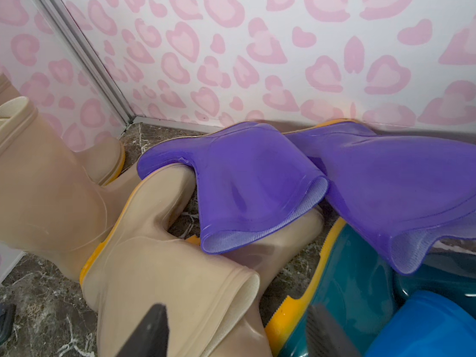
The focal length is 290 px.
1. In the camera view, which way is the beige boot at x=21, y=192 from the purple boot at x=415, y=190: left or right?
Left
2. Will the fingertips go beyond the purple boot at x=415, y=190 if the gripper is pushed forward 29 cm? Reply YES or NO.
YES
